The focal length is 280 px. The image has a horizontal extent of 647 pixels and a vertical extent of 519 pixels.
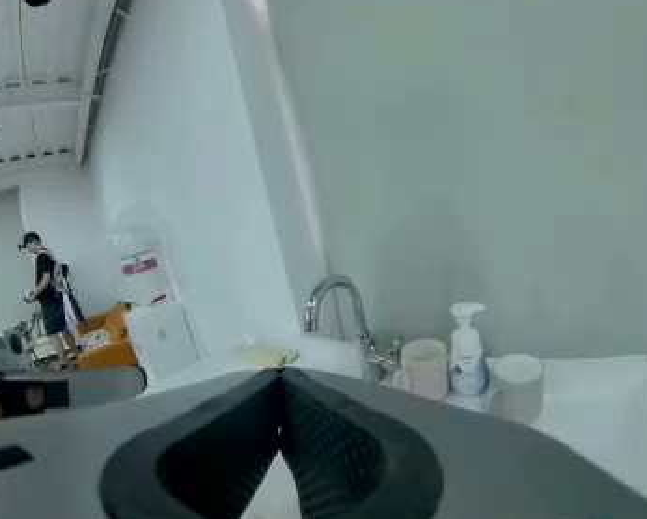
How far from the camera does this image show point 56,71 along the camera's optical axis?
140.8 cm

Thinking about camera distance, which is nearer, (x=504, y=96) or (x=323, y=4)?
(x=504, y=96)

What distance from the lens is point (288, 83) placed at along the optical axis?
77.0 cm

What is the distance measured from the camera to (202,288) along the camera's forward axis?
3.907 feet

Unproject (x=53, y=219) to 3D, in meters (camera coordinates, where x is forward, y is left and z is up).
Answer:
(2.588, 3.417, 0.453)

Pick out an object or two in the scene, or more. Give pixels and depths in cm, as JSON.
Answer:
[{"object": "soap bottle", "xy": [465, 346], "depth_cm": 45.4}, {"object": "faucet", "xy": [370, 353], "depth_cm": 58.3}]

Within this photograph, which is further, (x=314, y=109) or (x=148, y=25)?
(x=148, y=25)

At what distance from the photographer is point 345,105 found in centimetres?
68.4

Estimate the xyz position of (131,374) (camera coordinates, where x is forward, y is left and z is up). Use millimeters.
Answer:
(175, 141, -89)

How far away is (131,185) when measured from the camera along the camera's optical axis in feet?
5.203

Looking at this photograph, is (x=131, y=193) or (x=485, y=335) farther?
(x=131, y=193)

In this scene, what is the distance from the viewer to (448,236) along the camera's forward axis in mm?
625

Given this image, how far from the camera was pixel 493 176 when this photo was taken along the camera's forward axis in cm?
53.0

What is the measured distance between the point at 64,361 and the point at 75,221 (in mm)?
1766

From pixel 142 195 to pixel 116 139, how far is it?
0.704m

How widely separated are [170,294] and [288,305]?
3.249 ft

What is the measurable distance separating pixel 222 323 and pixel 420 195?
92.8 centimetres

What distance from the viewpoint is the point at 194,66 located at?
79.8cm
